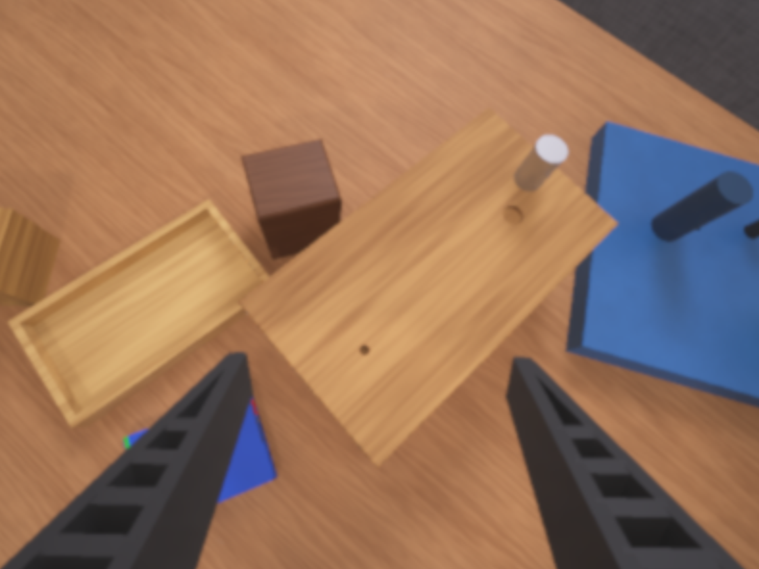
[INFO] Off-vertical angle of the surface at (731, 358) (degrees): 90
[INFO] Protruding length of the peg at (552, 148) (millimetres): 25
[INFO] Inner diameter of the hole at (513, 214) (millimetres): 10
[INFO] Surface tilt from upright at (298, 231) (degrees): 0
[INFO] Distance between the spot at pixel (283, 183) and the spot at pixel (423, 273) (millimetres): 82
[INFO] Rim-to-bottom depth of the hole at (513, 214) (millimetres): 3
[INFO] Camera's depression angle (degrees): 72
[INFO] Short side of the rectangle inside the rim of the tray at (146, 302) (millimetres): 57
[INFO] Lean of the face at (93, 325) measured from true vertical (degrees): 90
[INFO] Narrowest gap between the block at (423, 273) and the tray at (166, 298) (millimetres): 13
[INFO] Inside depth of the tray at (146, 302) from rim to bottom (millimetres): 10
